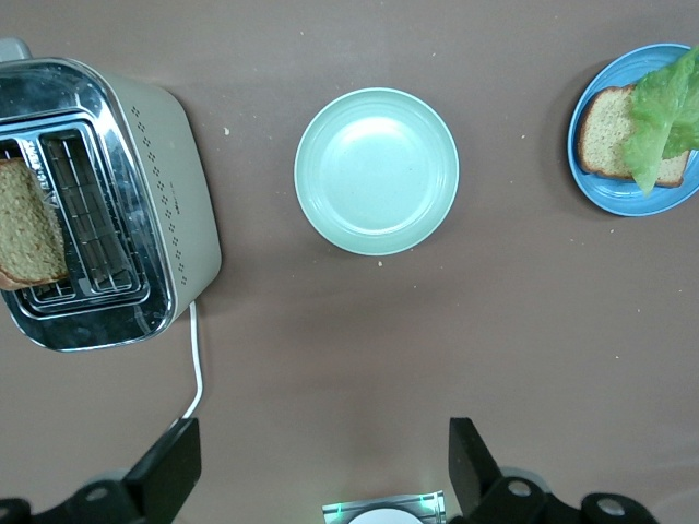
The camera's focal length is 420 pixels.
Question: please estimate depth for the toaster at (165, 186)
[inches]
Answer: It's 15.7in away.

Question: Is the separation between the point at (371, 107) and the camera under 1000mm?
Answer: Yes.

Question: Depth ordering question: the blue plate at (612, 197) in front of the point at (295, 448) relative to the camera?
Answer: Yes.

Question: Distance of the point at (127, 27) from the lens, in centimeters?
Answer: Maybe 47.9cm.

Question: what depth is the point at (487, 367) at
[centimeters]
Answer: About 61.2cm from the camera.

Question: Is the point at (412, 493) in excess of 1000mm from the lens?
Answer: No.

